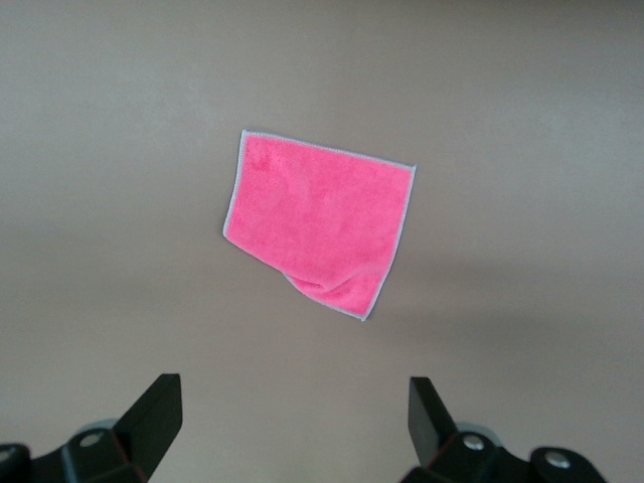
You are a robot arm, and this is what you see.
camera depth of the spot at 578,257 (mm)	550
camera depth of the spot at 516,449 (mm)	610
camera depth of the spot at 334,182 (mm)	539
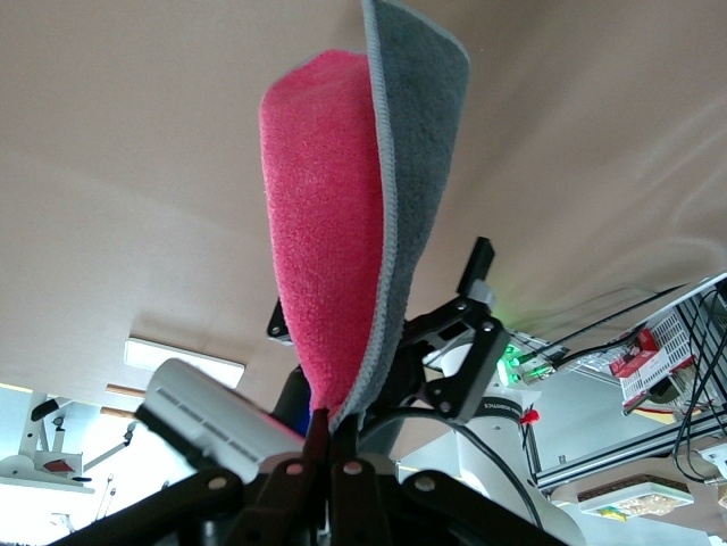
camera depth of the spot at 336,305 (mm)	162
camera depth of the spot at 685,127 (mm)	495
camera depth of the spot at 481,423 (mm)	731
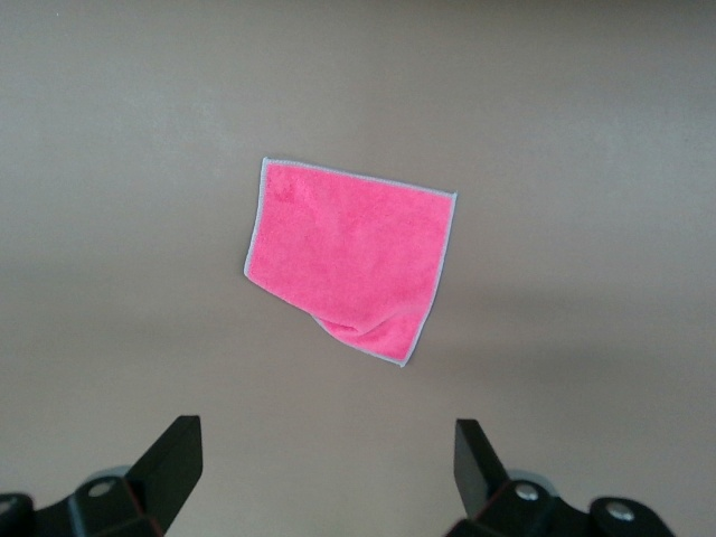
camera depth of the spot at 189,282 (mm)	561
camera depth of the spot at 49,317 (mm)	574
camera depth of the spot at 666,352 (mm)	561
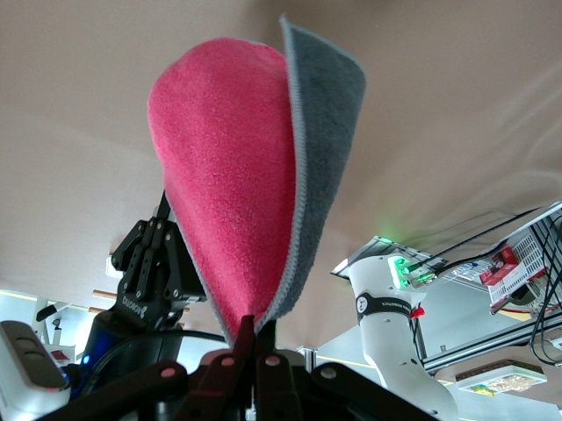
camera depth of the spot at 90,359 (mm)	352
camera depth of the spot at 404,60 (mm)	473
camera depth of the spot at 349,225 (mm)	755
